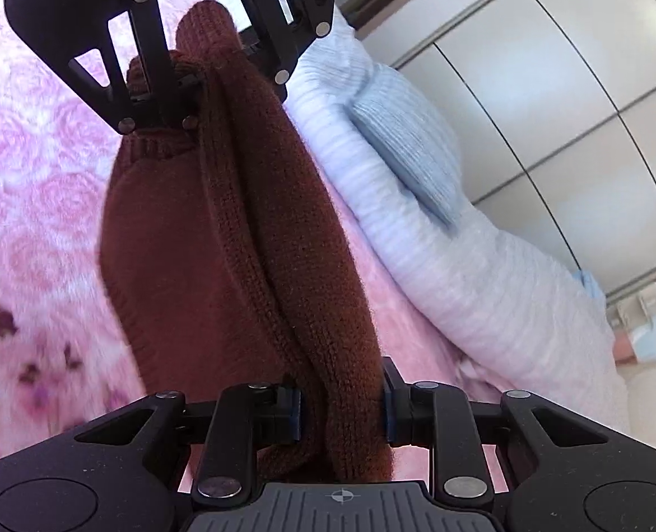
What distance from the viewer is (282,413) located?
0.093 metres

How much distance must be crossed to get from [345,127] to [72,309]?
2.408 feet

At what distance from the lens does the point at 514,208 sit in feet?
6.787

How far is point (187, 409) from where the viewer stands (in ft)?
0.296

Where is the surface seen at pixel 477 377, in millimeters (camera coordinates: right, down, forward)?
(321, 243, 842)

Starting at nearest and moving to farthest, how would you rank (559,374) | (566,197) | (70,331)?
1. (70,331)
2. (559,374)
3. (566,197)

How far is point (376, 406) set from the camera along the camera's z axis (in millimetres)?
105

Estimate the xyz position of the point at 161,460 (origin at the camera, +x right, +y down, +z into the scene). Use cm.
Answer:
(-3.2, 3.7, 7.0)

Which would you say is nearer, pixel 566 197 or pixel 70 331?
pixel 70 331

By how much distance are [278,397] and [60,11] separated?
150 millimetres

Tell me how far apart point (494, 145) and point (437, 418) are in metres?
2.247

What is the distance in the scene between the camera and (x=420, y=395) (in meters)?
0.099

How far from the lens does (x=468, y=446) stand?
0.069 m

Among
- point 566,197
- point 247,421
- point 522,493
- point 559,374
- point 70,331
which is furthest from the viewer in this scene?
point 566,197

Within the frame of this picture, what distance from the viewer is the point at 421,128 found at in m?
1.087

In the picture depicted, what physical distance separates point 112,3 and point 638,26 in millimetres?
2432

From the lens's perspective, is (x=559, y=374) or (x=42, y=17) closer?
(x=42, y=17)

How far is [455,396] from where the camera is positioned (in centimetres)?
9.2

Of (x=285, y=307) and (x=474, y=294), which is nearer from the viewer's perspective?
(x=285, y=307)

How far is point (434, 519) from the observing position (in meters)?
0.049

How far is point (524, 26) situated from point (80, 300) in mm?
2322

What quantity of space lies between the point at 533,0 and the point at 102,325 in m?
2.394

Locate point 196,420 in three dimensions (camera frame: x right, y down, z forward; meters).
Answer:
(-0.030, 0.035, 0.087)
